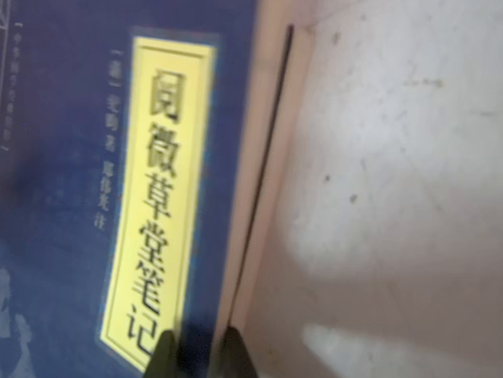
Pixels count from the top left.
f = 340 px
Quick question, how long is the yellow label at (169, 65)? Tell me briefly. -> I'd put the yellow label at (169, 65) at 0.097 m.
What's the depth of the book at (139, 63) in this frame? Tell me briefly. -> Close to 0.103 m.
